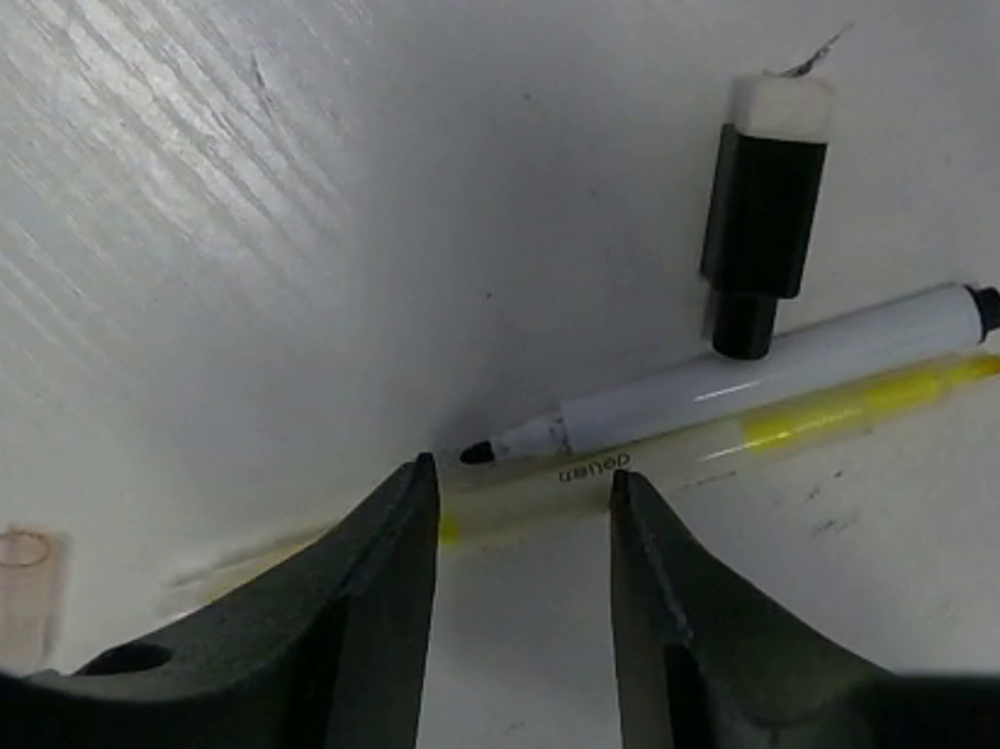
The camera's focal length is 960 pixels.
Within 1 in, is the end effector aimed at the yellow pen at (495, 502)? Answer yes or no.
Yes
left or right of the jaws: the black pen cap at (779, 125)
Right
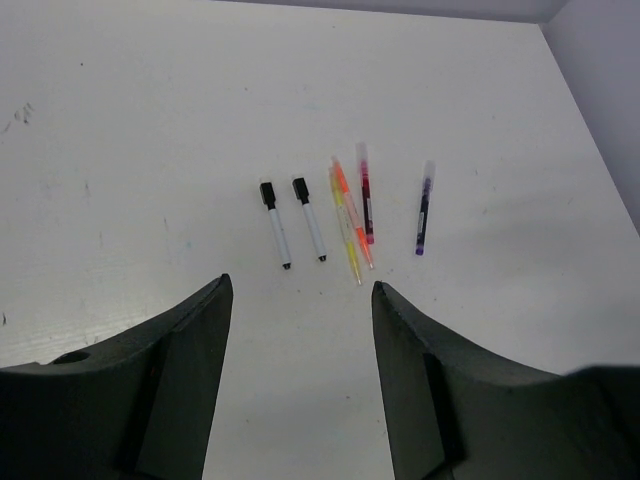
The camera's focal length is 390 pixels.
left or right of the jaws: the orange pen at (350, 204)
Right
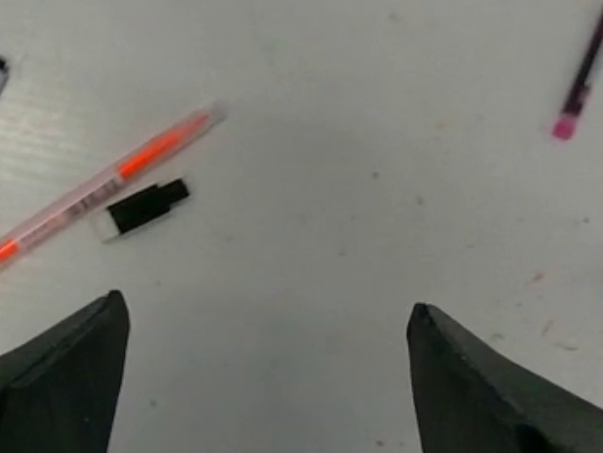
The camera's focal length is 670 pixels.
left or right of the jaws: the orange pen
Left
